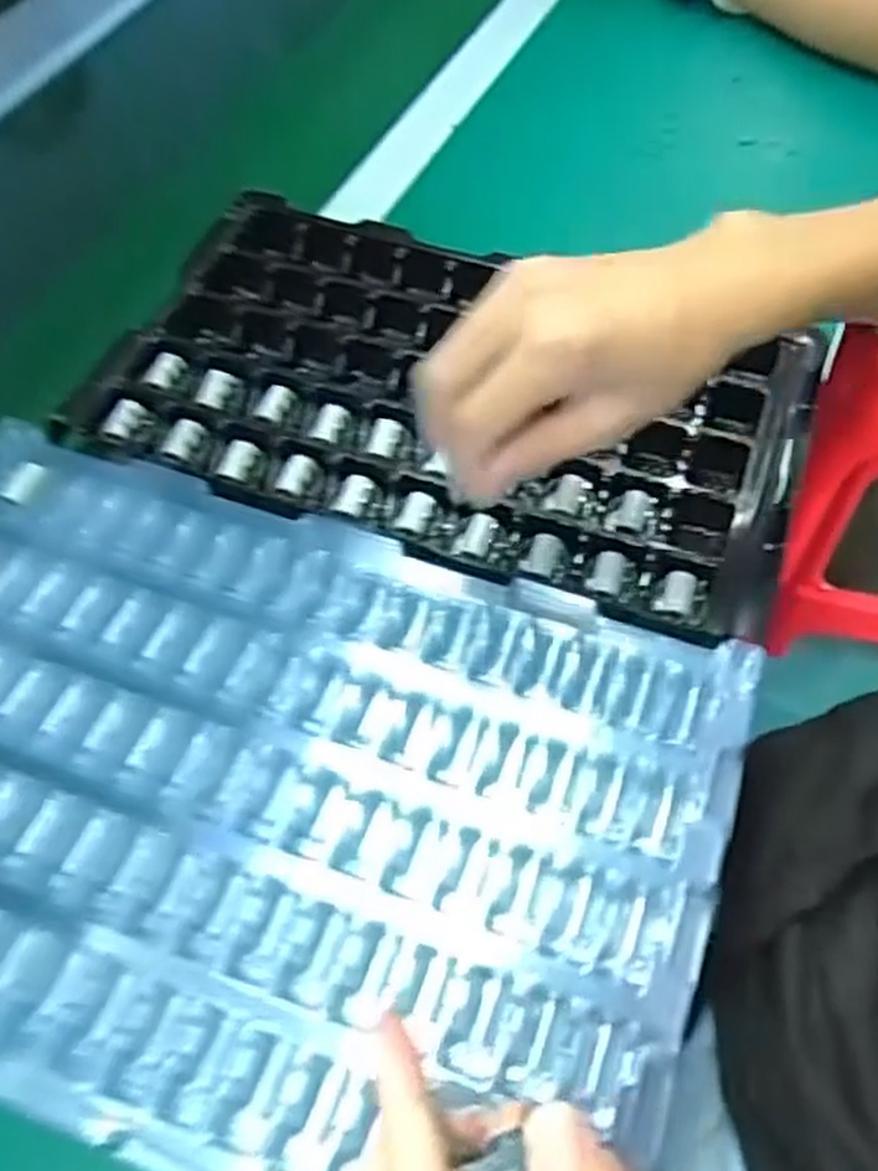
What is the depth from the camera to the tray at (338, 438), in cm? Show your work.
Opposite edges: (55, 408), (775, 587)
True size across the view ≈ 39.9 cm
Size in pixels = √((775 - 55)² + (587 - 408)²) = 742 px
Focal length ≈ 930 px
Depth = focal length · true size / size in pixels = 930 · 39.9 / 742 = 50.0 cm
